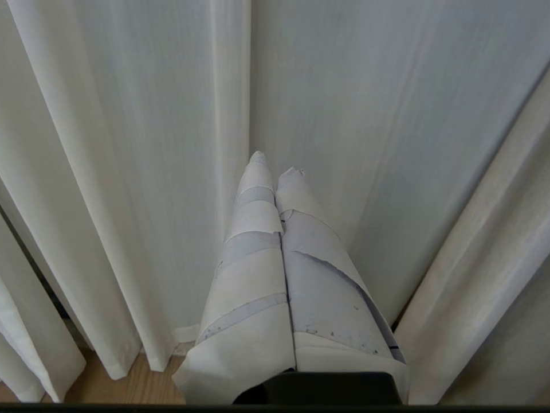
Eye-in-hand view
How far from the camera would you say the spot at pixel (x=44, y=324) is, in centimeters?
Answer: 74.4
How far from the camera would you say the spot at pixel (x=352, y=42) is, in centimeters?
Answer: 48.2
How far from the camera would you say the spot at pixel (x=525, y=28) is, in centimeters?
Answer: 44.2
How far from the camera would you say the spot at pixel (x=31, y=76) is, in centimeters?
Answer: 46.6
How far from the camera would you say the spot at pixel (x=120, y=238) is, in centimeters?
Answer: 64.8
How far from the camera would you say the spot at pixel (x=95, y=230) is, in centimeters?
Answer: 65.4
